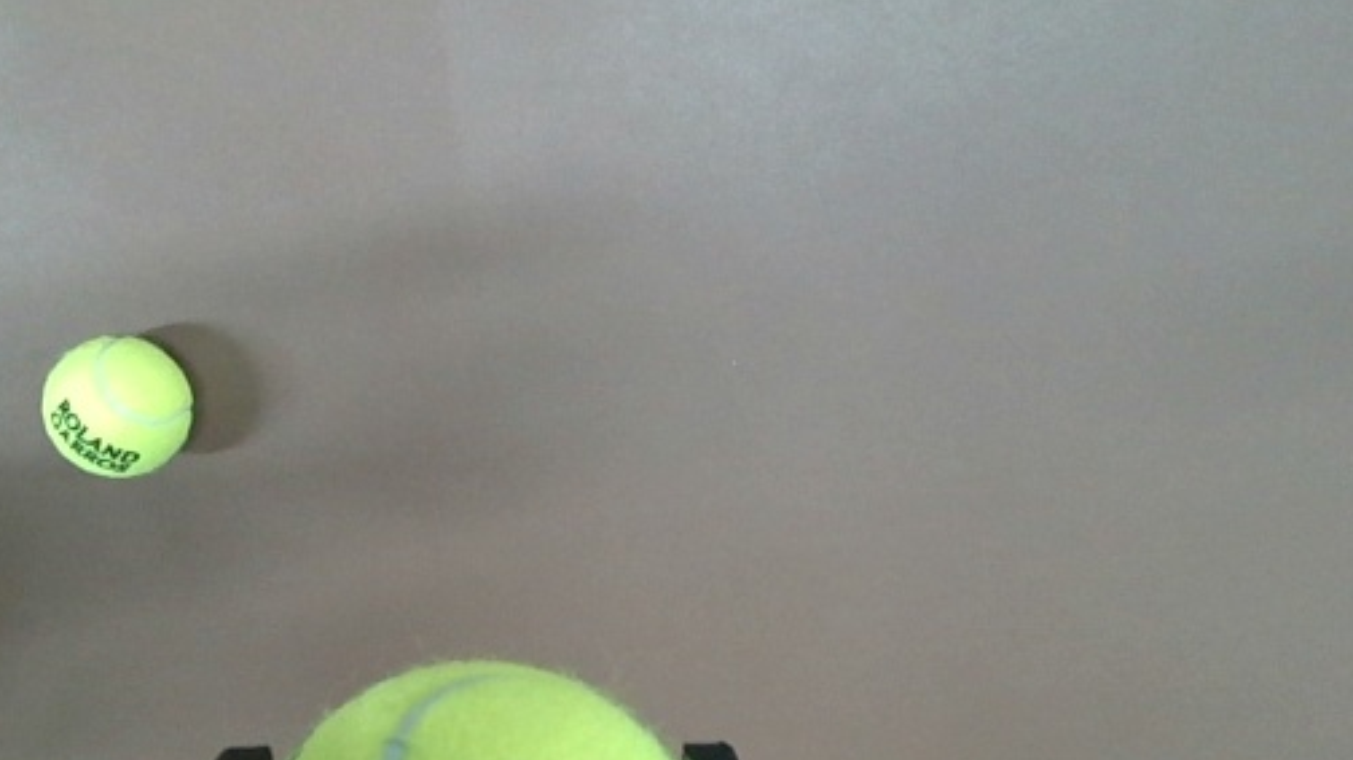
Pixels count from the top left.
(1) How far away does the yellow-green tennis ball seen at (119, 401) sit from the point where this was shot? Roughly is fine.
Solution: 48 centimetres
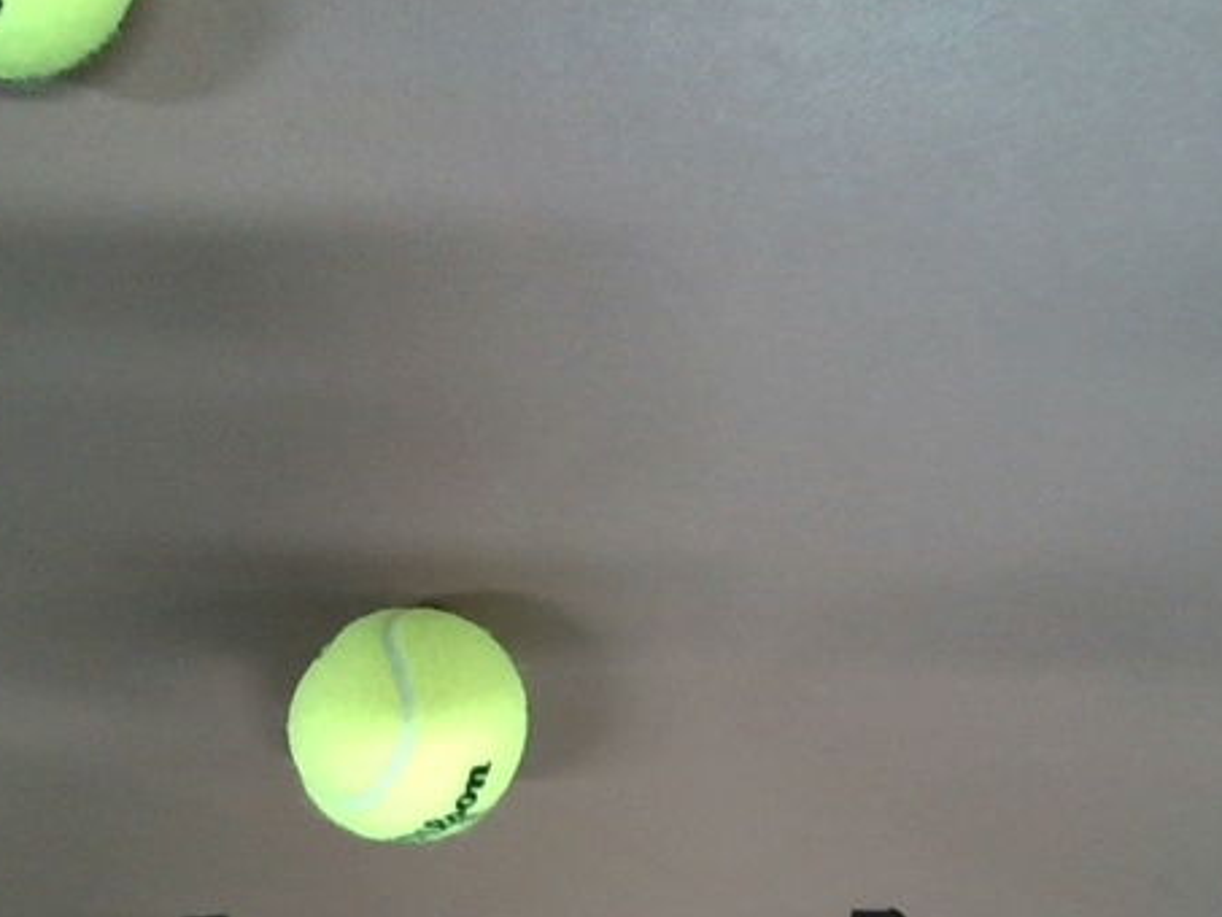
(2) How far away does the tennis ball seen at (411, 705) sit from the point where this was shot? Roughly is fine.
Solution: 28 centimetres
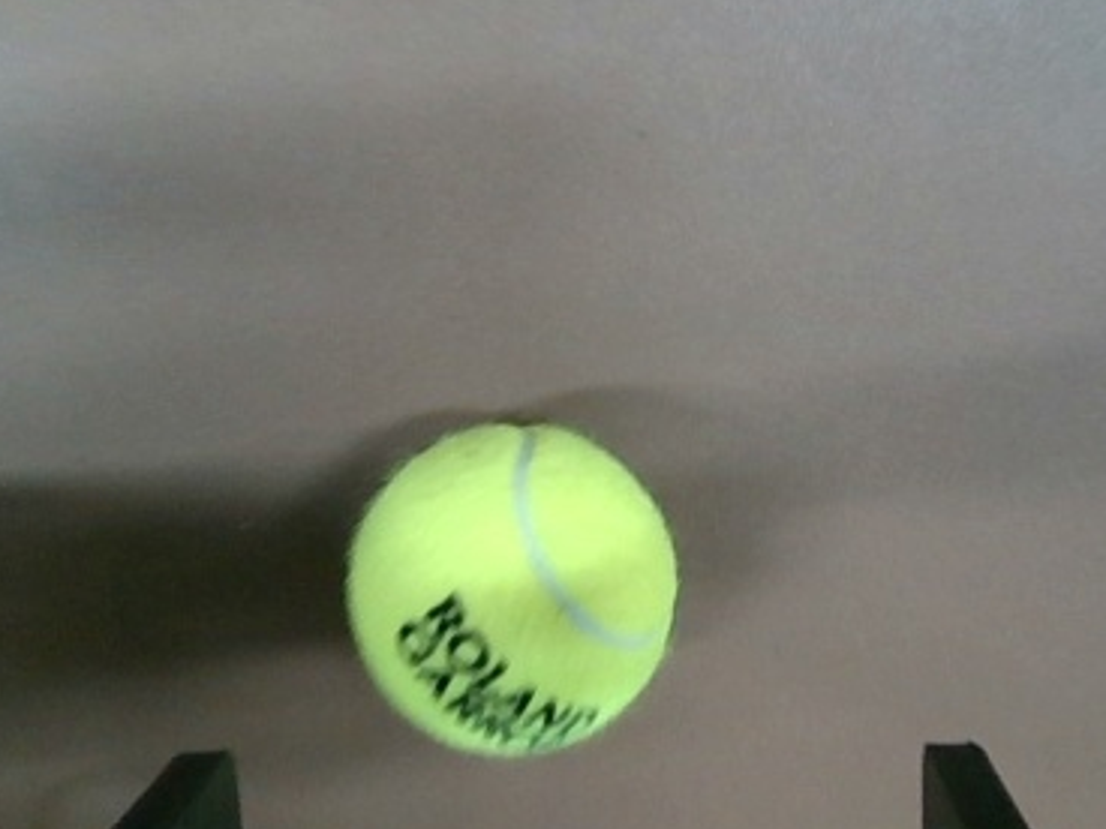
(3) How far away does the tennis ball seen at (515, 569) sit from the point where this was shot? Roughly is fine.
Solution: 22 centimetres
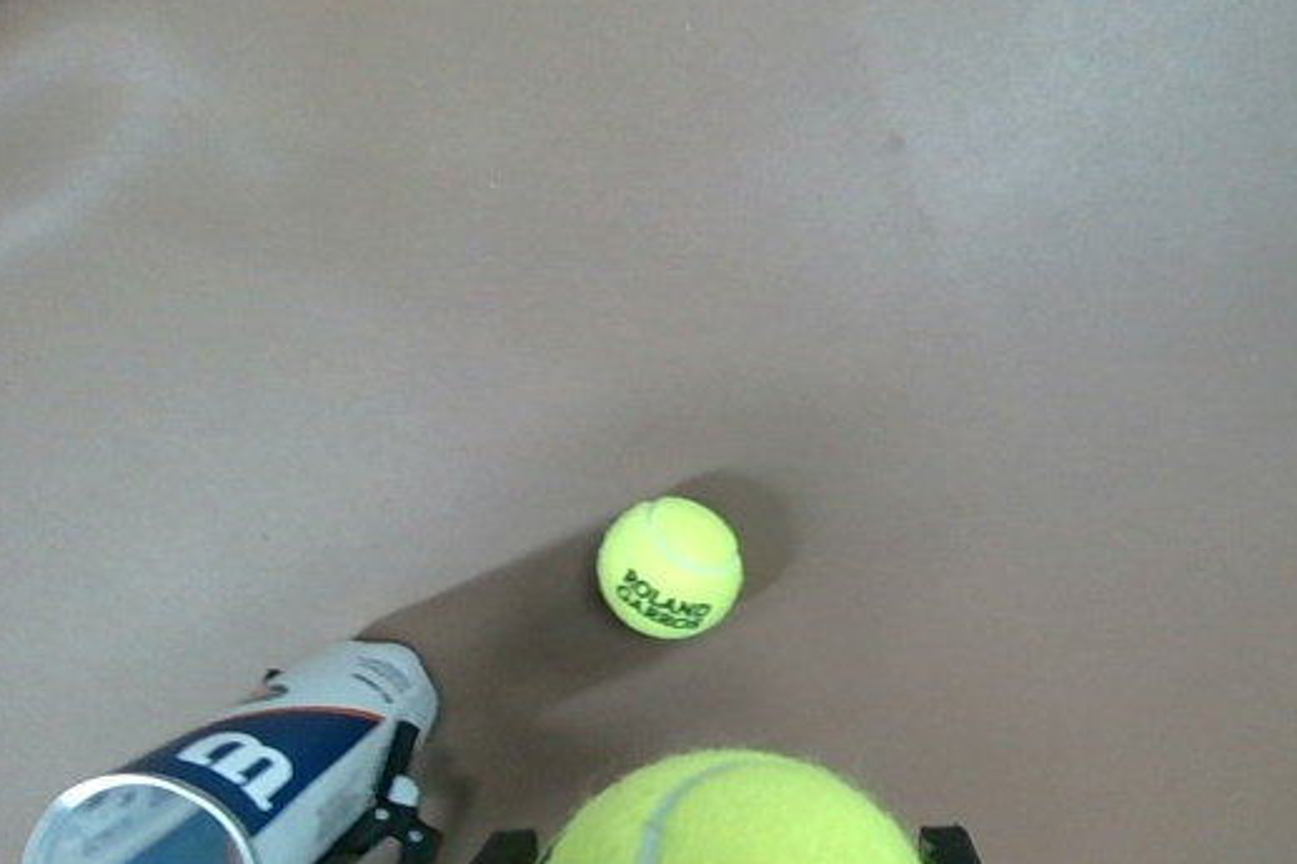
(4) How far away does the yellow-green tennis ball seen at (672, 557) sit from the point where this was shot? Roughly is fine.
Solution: 44 centimetres
